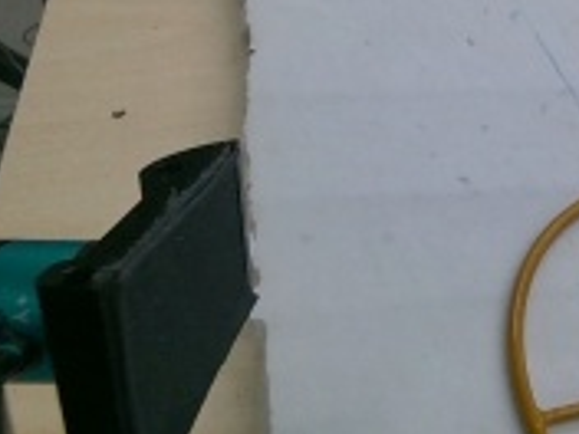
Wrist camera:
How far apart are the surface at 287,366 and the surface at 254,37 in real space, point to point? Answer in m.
0.169 metres
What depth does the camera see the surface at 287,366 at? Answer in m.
0.215 metres
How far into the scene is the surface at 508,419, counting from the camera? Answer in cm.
19.7 centimetres
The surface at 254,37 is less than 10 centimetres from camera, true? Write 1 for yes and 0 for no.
0
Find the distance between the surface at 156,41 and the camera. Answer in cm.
35.9 centimetres
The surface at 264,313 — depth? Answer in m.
0.229 metres
